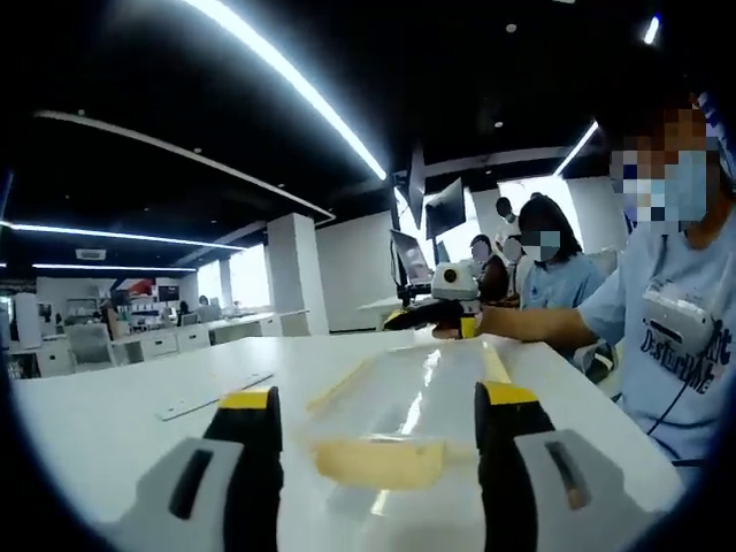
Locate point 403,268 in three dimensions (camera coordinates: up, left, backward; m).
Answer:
(0.024, -0.117, -0.985)

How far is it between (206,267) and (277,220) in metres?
2.852

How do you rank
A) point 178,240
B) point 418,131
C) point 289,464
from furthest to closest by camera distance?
1. point 178,240
2. point 418,131
3. point 289,464

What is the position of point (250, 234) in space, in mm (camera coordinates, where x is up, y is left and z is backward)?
(943, 2899, -5071)

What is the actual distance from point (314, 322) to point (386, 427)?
4385 millimetres

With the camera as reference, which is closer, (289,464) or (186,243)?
(289,464)

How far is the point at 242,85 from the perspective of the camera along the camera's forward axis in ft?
4.970

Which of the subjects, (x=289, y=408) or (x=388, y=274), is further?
(x=388, y=274)

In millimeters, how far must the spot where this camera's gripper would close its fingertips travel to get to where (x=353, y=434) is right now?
163

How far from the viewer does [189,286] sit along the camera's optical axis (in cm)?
526.8

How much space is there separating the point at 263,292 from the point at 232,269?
1.298 m

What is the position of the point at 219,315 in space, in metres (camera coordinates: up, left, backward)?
(-0.782, 2.944, -3.863)

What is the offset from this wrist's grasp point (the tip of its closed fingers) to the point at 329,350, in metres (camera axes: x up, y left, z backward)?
(-0.172, 0.130, -0.556)

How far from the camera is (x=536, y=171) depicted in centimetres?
389.5

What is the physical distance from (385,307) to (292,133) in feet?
7.664

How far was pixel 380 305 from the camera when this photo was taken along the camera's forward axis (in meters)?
2.380

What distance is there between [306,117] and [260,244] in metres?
3.715

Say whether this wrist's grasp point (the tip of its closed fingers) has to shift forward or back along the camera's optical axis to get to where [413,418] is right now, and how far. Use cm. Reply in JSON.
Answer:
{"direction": "forward", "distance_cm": 12.1}

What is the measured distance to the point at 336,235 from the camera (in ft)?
17.106

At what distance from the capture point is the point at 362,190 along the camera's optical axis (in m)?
4.249

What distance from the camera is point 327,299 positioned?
511.8cm

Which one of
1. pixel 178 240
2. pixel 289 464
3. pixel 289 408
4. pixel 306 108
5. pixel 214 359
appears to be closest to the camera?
pixel 289 464

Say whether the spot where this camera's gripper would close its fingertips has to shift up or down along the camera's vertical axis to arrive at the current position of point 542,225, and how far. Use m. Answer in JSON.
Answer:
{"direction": "up", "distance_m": 0.215}

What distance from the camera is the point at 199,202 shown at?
315.8 centimetres

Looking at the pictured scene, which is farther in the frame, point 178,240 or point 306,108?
point 178,240

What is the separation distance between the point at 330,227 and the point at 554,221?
4976mm

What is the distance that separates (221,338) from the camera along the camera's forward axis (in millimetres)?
2667
